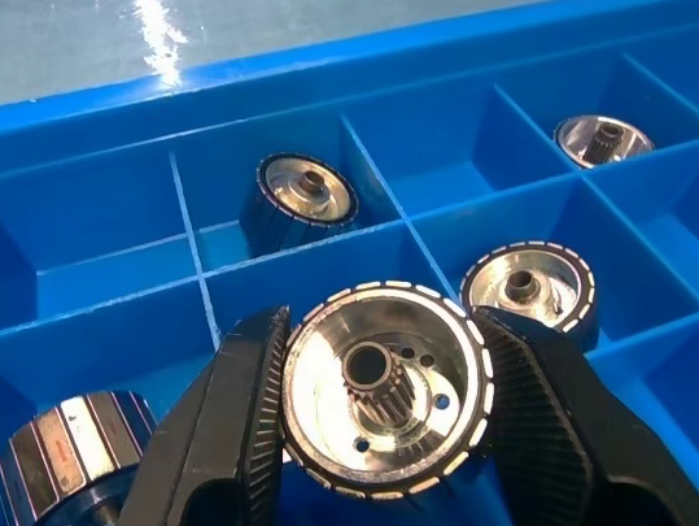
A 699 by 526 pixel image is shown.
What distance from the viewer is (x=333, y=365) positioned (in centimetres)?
9.8

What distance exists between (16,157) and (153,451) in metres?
0.108

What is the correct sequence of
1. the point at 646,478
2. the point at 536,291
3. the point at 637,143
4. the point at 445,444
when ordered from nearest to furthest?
the point at 646,478
the point at 445,444
the point at 536,291
the point at 637,143

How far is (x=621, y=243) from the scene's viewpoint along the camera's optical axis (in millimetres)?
149

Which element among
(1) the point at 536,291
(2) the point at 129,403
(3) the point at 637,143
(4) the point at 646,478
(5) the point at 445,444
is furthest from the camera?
(3) the point at 637,143

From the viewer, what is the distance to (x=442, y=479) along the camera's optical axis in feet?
0.272

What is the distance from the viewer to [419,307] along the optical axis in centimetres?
9.7

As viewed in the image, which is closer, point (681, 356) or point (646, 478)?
point (646, 478)

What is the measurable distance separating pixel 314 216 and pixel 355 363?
0.234ft

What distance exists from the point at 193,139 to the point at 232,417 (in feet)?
0.350

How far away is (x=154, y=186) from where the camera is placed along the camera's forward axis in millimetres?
158

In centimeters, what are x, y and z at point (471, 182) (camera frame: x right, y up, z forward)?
(4.7, 3.1, 20.2)

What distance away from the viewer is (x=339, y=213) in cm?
16.2

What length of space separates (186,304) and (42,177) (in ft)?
0.189

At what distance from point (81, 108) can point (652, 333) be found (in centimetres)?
15.8

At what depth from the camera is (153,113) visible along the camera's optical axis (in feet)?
0.468

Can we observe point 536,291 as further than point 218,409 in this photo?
Yes

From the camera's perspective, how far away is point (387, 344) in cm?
10.0

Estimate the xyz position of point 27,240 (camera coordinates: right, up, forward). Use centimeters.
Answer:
(-10.0, 0.7, 15.4)

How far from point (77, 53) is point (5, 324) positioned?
0.197 metres

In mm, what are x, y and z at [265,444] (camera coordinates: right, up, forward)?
(-12, -27, 74)

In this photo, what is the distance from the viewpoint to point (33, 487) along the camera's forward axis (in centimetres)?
10.0

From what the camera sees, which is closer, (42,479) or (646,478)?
(646,478)
